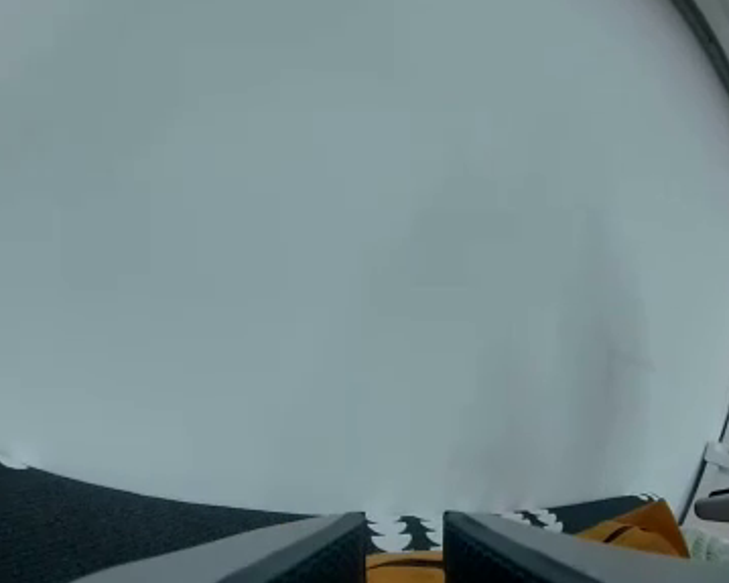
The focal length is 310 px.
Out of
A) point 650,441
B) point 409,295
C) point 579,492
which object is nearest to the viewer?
point 409,295

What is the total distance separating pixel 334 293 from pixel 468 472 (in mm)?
272

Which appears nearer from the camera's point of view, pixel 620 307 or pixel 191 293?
pixel 191 293

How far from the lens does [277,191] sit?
0.957 feet

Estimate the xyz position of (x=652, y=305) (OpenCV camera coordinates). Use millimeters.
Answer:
(588, -3, 476)

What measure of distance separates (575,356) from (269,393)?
0.43m

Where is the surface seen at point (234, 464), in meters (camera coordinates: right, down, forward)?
(-0.130, 0.158, 0.255)

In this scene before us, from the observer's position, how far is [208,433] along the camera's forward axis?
0.25 meters

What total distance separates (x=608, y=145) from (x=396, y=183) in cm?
44.8

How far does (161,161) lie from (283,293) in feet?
0.56

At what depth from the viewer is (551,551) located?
5.4 centimetres

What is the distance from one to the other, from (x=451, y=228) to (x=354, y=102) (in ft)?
0.56

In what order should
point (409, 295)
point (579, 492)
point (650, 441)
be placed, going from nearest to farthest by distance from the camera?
1. point (409, 295)
2. point (579, 492)
3. point (650, 441)

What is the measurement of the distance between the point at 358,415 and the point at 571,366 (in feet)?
1.10

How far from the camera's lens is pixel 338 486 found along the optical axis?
277 millimetres

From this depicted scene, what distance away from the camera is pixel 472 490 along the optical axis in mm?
321

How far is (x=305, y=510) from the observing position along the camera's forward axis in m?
0.26

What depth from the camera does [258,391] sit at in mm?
270

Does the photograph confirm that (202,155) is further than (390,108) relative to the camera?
No

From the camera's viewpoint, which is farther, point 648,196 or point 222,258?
point 648,196

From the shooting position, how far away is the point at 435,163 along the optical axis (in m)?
0.34

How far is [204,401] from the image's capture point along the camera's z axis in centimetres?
25.6

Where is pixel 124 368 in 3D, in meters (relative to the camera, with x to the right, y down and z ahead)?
(-0.217, 0.058, 0.240)
